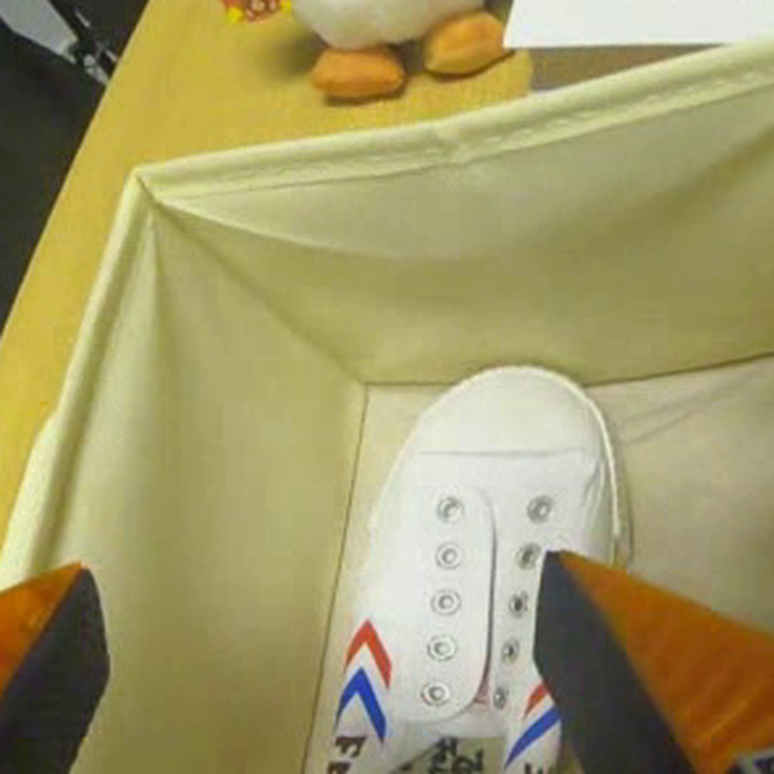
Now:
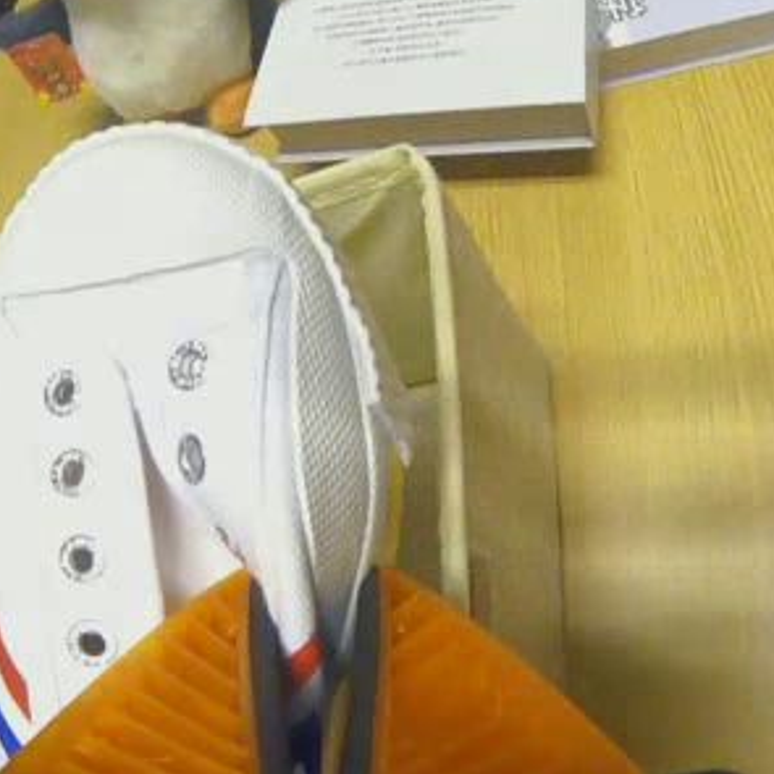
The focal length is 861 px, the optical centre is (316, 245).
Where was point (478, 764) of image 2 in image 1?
on the gripper
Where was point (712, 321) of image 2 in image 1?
out of view
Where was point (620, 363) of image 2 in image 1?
out of view
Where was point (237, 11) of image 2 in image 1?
out of view
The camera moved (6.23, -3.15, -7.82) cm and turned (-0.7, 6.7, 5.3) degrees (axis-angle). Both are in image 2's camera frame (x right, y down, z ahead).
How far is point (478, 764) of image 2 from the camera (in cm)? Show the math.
Match in image 1: it moves with the camera, so can't triangulate
Depth ≈ 8.2 cm
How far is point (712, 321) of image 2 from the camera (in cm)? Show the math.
Match in image 1: out of view, so can't triangulate
Depth ≈ 33.7 cm
